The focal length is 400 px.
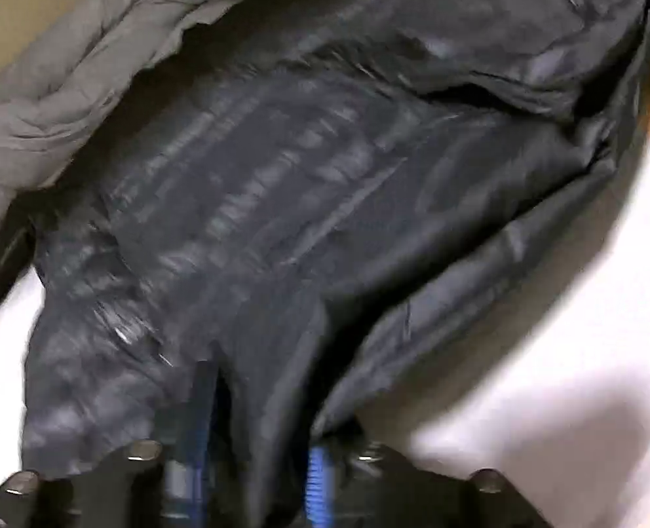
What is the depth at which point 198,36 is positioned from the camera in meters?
0.526

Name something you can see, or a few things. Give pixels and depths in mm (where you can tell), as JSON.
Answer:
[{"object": "grey padded garment", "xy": [39, 94]}, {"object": "large dark navy puffer jacket", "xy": [314, 173], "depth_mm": 175}, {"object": "white sheet", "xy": [543, 390], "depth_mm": 115}]

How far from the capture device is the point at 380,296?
115mm

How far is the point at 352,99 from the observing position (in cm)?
19.6

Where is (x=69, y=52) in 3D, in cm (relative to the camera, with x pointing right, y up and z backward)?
(-48.7, 43.4, -60.4)

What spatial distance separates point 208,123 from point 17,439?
0.267 meters

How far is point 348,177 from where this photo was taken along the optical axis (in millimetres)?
166

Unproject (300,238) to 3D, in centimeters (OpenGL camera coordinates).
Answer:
(-1.0, 1.0, -15.7)

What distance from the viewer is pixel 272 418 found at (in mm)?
101

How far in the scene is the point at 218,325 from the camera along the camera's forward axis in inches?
5.85

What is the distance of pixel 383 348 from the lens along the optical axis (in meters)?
0.103

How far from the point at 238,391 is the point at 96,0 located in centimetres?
84.6

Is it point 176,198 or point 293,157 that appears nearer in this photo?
point 293,157

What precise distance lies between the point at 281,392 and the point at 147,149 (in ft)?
0.977

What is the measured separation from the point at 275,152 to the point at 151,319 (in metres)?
0.103

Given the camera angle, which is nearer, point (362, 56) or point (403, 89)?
point (403, 89)

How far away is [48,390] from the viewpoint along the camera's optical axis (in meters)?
0.158

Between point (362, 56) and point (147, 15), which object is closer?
point (362, 56)
